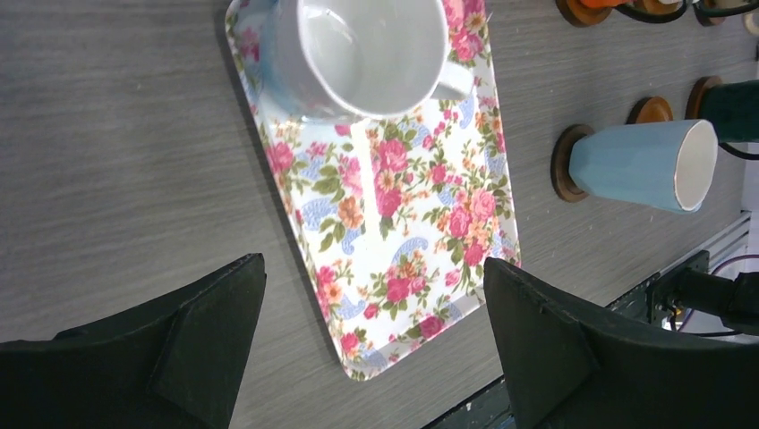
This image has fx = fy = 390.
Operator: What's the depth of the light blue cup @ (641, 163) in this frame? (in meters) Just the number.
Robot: 0.355
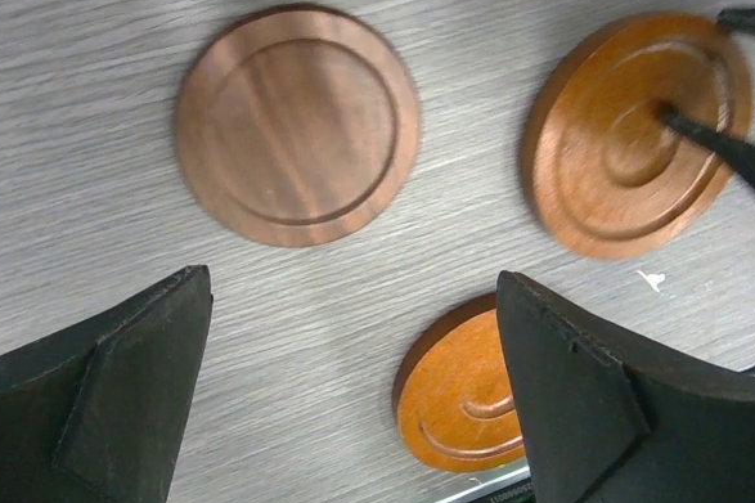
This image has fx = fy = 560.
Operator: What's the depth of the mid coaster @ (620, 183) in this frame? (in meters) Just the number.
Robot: 0.246
